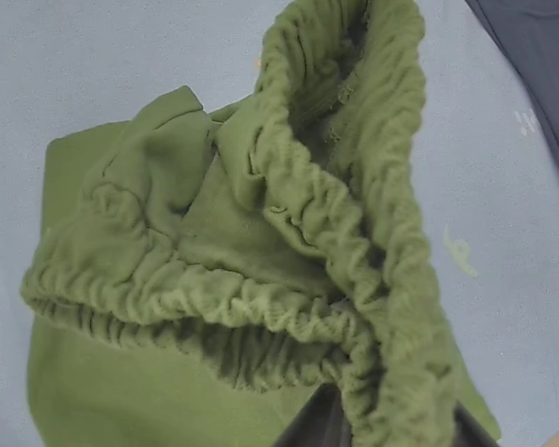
Depth to the spot at pixel (x=194, y=30), please. Round it.
~29 centimeters

Using depth, how far is the spot at pixel (x=474, y=104) from the spot at pixel (x=194, y=30)? Round it.
~29 centimeters

Based on this photo, what's the distance between the spot at pixel (x=195, y=27) and the spot at pixel (x=476, y=27)? Round it.
~34 centimeters

Which one is closer up, the spot at pixel (x=464, y=150) or the spot at pixel (x=65, y=121)?
the spot at pixel (x=65, y=121)

depth of the spot at pixel (x=474, y=104)
Round it.
~34 centimeters

How much more distant from the viewpoint is the spot at pixel (x=476, y=27) than the spot at pixel (x=195, y=27)? Round it.
~8 centimeters

What's the camera depth reading for the spot at pixel (x=490, y=410)? Round it.
~26 centimeters

How much is the distance from the spot at pixel (x=65, y=121) to the spot at pixel (x=464, y=150)? Round it.
~35 centimeters

